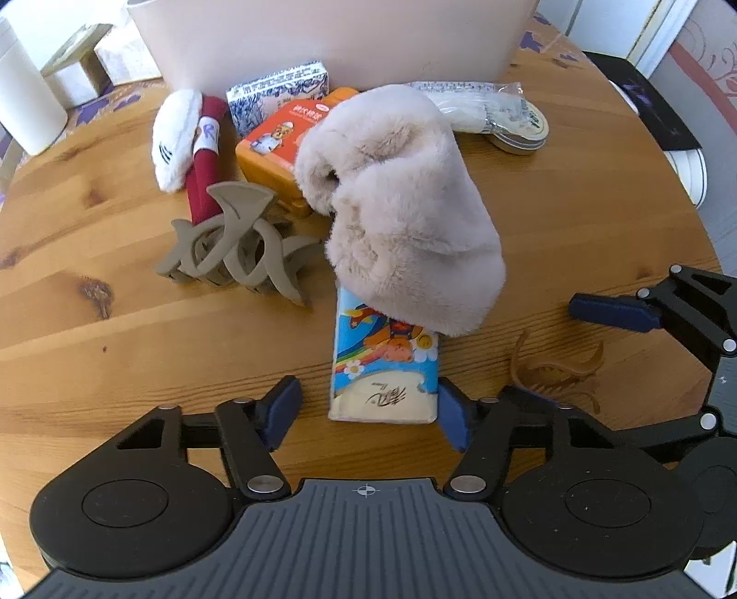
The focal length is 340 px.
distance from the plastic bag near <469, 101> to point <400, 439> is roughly 8 inches
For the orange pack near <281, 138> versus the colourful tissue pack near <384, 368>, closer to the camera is the colourful tissue pack.
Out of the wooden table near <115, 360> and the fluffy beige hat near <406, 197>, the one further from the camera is the wooden table.
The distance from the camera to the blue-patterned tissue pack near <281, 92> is 7 inches.
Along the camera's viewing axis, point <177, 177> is 7 inches out.
